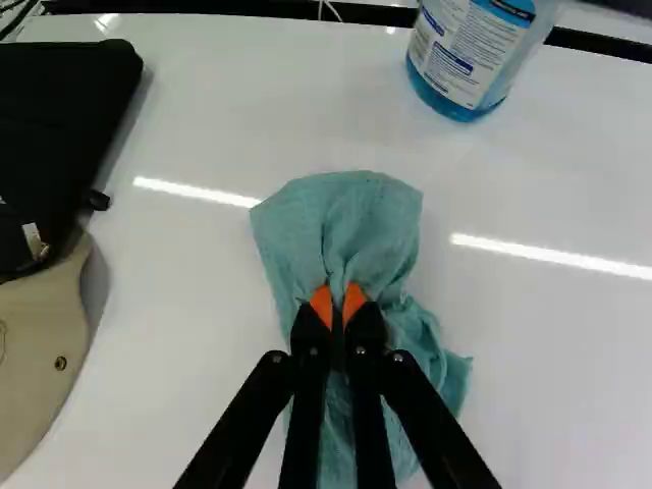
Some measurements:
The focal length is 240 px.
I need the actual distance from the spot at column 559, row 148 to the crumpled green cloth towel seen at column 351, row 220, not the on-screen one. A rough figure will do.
24 cm
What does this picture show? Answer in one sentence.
A black gripper with orange tips is pinching a crumpled teal cloth on a shiny white surface.
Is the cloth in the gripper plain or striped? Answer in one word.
Plain
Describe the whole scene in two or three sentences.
A black gripper with orange tips holds a crumpled teal cloth on a glossy white surface. A clear container with blue liquid and a printed label stands at the top right, partly out of view. On the left edge are a black fabric item and a beige item with a small round metal piece on it.
